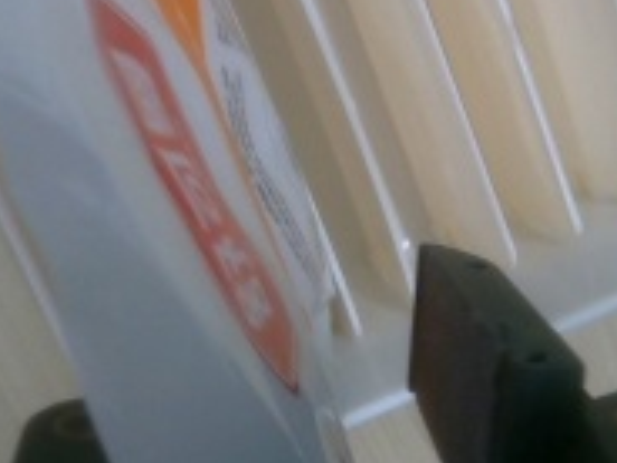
- what's the gap in depth from point (x=591, y=21) to point (x=65, y=387)
Options: 2.9 cm | 5.0 cm | 8.5 cm
- 5.0 cm
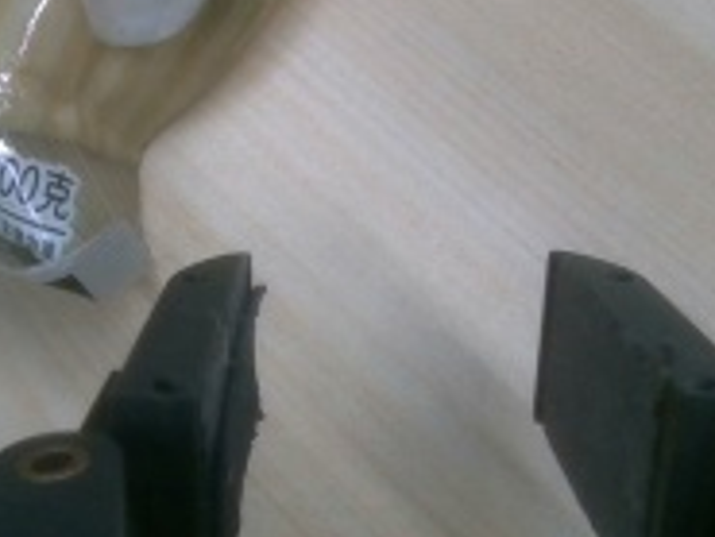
- what's the gap in depth from point (x=581, y=403) to point (x=442, y=384)
Options: 4.4 cm | 1.1 cm | 1.7 cm | 2.7 cm
- 4.4 cm
